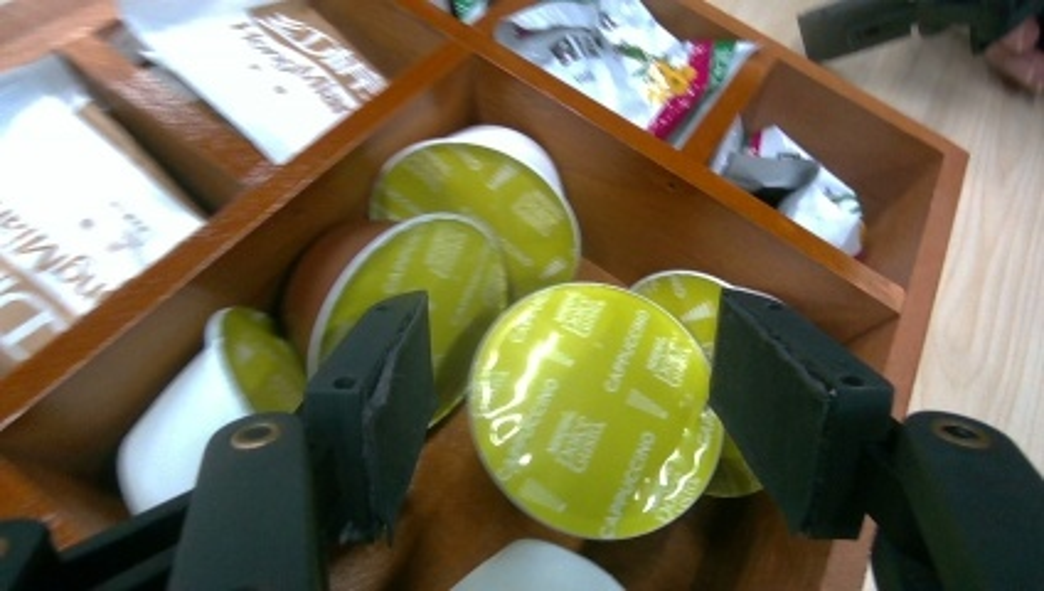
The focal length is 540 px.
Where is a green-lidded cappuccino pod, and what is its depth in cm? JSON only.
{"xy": [446, 176], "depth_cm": 12.3}
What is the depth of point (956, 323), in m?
0.19
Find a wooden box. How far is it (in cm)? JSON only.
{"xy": [666, 215], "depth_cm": 13.8}
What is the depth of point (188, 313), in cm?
9.8
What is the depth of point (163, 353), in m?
0.10
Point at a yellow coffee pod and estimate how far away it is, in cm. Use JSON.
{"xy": [599, 449], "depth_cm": 10.1}
